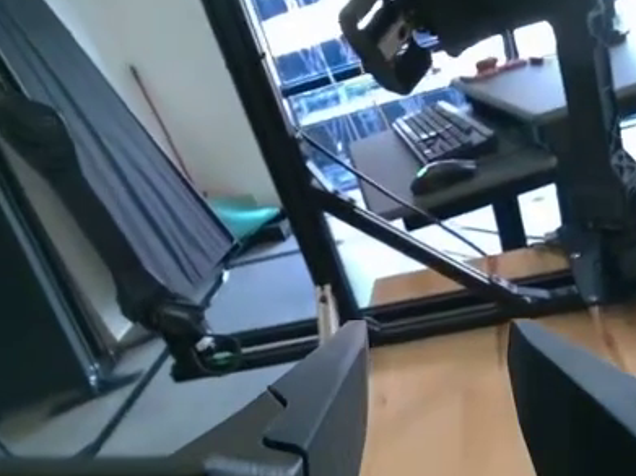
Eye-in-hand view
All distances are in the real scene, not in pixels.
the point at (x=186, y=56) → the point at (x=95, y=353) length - 196 cm
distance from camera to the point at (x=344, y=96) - 368 cm
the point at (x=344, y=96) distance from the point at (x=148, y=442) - 249 cm
